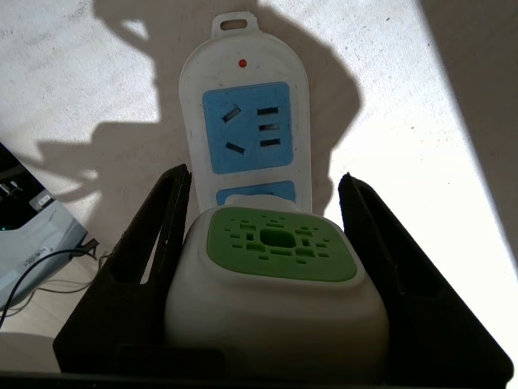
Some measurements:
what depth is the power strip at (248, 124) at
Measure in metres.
About 0.151 metres
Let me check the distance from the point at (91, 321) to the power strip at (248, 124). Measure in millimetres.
About 104 millimetres
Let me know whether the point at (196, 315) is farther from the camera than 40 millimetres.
Yes
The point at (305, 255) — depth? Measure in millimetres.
About 87 millimetres
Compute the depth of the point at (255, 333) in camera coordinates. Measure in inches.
About 2.7 inches
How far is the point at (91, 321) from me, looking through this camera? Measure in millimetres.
About 68 millimetres
